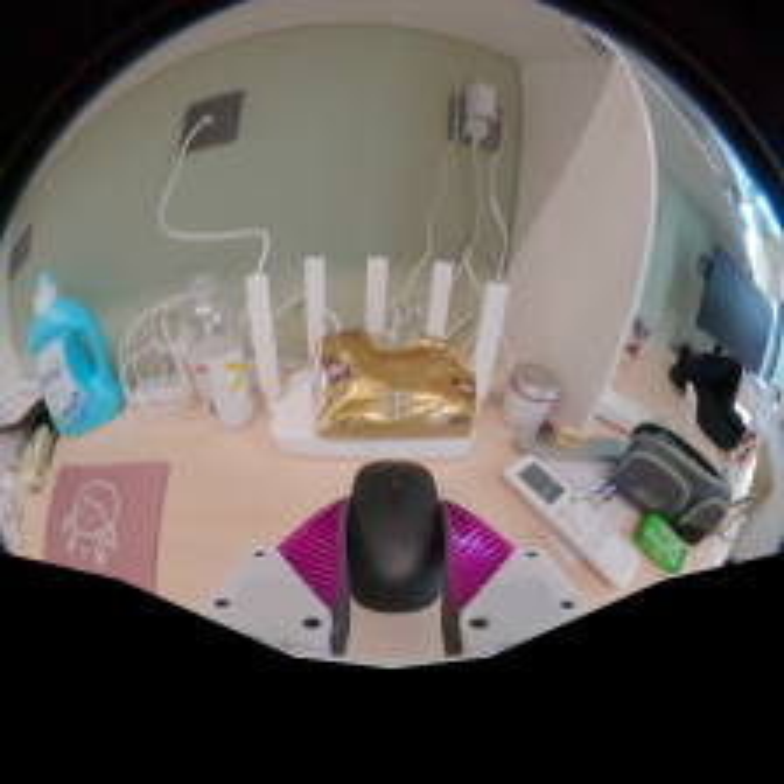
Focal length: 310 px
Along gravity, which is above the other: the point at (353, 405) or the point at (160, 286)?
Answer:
The point at (160, 286).
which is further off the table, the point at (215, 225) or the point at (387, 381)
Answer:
The point at (215, 225).
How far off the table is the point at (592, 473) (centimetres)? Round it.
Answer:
About 0cm.
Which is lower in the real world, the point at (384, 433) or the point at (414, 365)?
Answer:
The point at (384, 433).
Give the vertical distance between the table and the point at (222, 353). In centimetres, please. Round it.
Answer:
About 11cm.
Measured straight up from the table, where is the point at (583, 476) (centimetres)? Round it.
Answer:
About 0cm.
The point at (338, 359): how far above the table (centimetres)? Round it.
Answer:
About 10cm.
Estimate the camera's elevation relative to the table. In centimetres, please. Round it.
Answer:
About 25cm.
